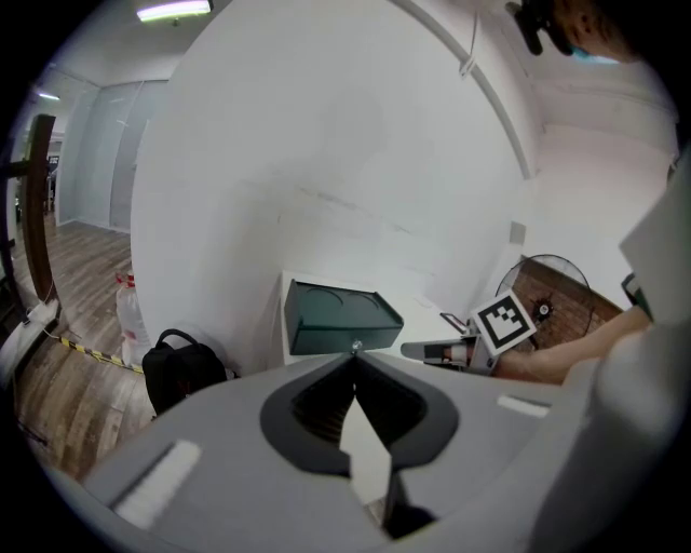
1. Measured from the camera, is the point at column 270, row 292 farther than the point at column 421, row 252? Return a boolean.
False
2. What distance separates the point at column 342, row 245 from the camera?
58.9 centimetres.
3. Could you estimate how far the point at column 404, row 174 is from the camera?
54.7 centimetres.
4. Please tell me whether the point at column 260, row 241 or the point at column 441, row 262 is farther from the camera.
The point at column 441, row 262.
5. Tell me the distance from the viewpoint to the point at column 421, row 322.
57.3 centimetres.
